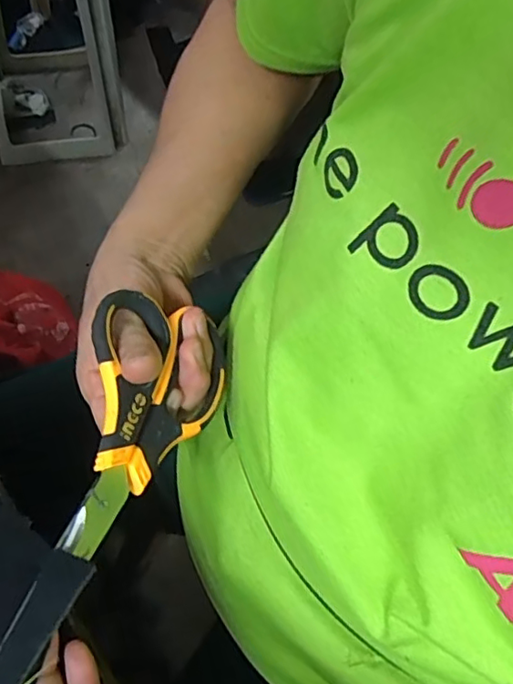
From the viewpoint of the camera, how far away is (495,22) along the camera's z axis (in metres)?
0.19

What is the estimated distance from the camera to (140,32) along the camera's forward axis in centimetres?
154.4

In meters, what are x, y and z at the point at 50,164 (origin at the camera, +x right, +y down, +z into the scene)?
(-0.501, -0.429, 1.323)

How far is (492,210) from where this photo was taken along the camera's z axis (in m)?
0.20

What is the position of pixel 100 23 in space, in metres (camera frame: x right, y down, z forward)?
(-0.320, -0.641, 1.126)

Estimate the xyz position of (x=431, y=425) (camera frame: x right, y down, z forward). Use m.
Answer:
(0.062, 0.032, 0.236)

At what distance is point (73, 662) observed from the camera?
225 millimetres

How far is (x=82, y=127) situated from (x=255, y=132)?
119.9 cm

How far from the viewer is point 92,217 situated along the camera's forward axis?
127.3 cm

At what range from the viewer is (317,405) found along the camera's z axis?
0.848 feet

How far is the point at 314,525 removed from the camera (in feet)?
0.86

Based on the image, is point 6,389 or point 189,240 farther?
point 6,389

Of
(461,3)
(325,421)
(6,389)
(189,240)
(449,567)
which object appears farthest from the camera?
(6,389)

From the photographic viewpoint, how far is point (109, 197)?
129.5cm

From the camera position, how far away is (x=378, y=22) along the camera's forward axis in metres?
0.22

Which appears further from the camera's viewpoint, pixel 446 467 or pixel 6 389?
pixel 6 389

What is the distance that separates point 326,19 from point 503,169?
0.15m

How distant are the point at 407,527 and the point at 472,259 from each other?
0.333 ft

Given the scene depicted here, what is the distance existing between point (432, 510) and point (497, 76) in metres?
0.14

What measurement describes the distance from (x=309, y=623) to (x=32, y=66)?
60.85 inches

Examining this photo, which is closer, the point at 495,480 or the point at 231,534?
the point at 495,480

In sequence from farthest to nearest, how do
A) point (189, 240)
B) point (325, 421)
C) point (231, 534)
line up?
point (189, 240) > point (231, 534) > point (325, 421)

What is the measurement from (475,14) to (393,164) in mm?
49
